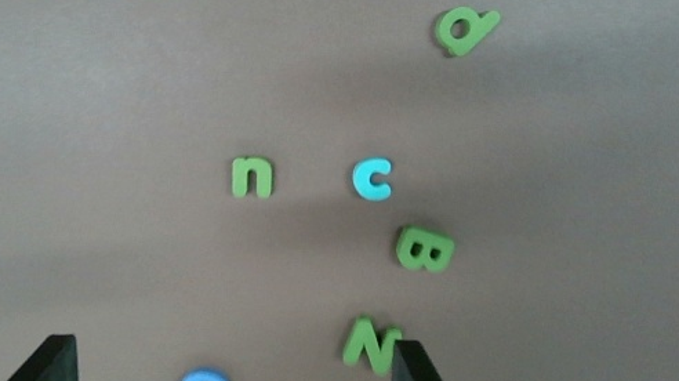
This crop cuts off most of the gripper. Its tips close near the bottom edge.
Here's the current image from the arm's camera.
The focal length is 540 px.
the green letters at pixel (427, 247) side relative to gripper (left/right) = Right
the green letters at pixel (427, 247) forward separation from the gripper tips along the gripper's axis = 6.2 inches
